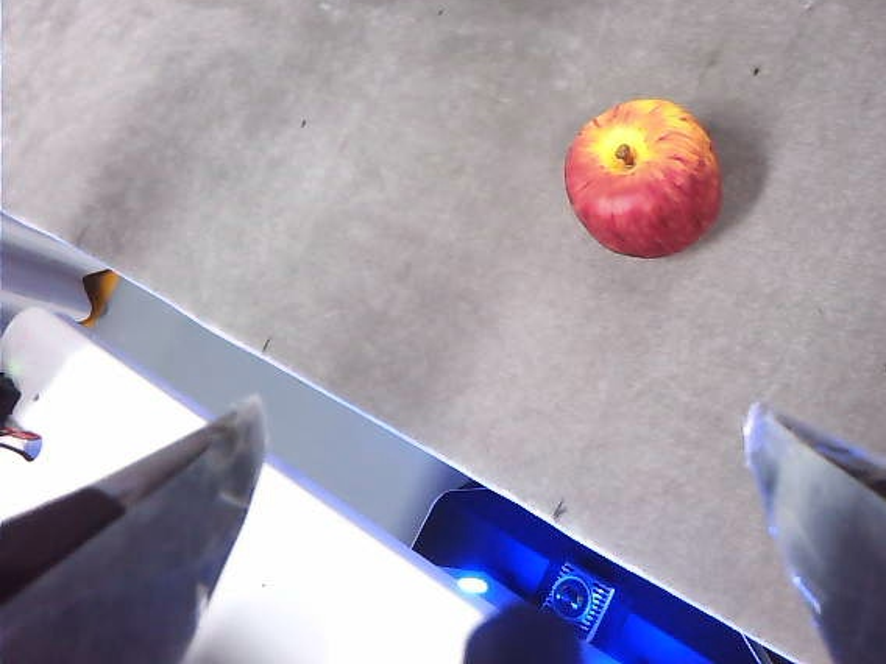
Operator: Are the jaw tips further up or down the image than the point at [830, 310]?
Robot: Down
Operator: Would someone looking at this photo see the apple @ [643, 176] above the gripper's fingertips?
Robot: Yes
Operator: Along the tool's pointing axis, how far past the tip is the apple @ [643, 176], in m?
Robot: Approx. 0.192 meters
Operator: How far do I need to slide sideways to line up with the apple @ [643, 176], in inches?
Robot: Right by 2.3 inches
